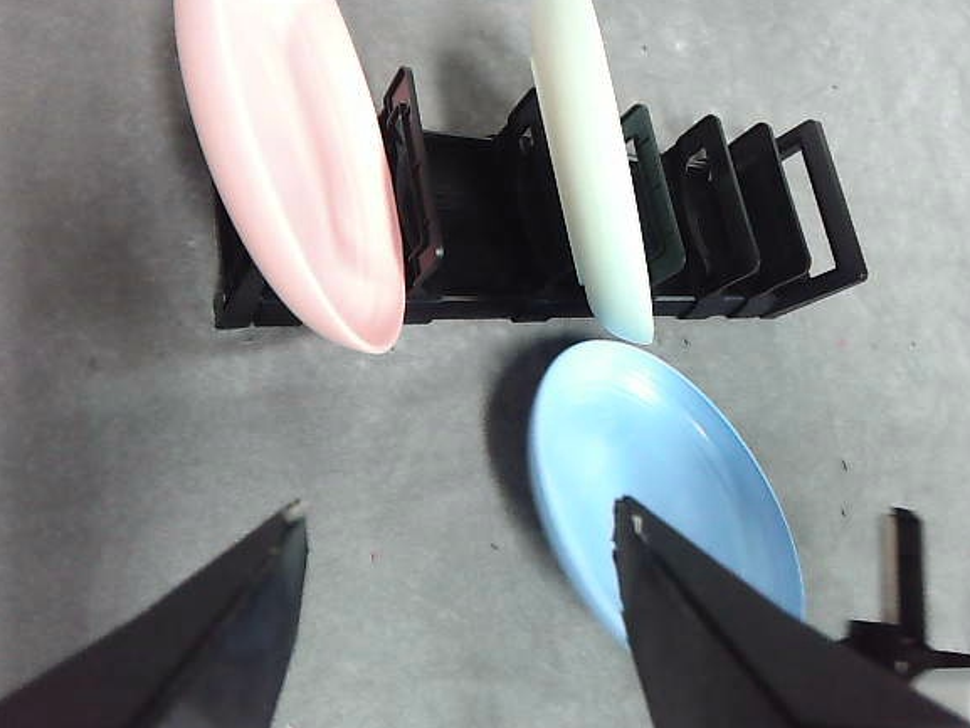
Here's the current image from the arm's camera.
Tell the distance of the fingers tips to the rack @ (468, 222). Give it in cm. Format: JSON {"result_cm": 35}
